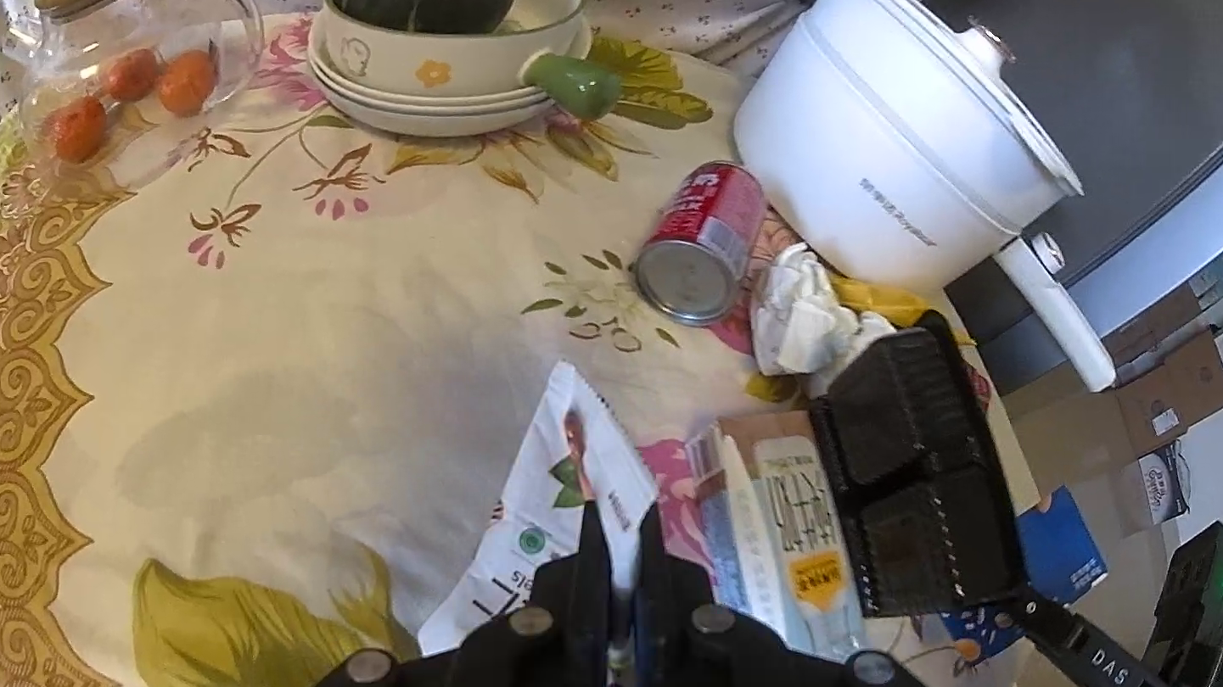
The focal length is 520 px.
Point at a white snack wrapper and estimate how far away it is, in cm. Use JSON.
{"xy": [558, 525], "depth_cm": 12.5}
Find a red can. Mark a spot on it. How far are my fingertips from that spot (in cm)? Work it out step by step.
Where the fingertips would meet: pixel (620, 528), depth ≈ 13.1 cm
Red can: pixel (703, 241), depth ≈ 22.1 cm
Ahead = object depth - fingertip depth = 22.1 - 13.1 = 9.0 cm
Right of the fingertips ≈ 3.6 cm
Down from the fingertips ≈ -10.1 cm
Total distance = sqrt(ahead^2 + right^2 + down^2) = sqrt(9.0^2 + 3.6^2 + (-10.1)^2) = 14.0 cm
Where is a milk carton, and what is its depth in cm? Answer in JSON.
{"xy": [779, 533], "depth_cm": 18.5}
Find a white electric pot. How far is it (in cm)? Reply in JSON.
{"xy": [898, 135], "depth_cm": 23.3}
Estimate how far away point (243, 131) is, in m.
0.207
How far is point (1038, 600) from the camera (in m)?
0.171
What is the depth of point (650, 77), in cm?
35.7
